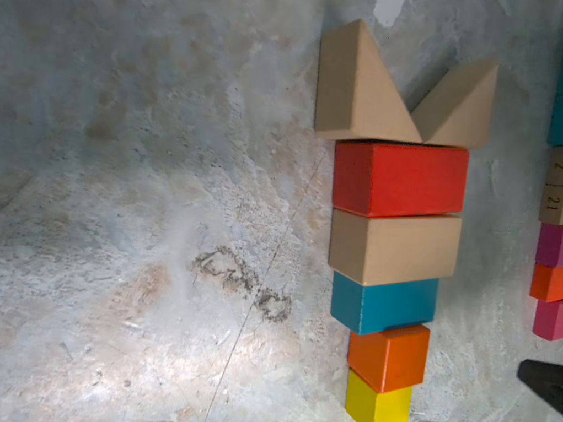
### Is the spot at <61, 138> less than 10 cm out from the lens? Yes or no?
no

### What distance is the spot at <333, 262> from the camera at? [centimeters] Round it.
18 cm

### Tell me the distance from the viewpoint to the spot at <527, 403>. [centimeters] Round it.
30 cm

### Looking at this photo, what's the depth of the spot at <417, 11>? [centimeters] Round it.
19 cm

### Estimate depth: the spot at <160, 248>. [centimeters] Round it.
15 cm

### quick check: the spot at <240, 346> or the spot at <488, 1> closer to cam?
the spot at <240, 346>

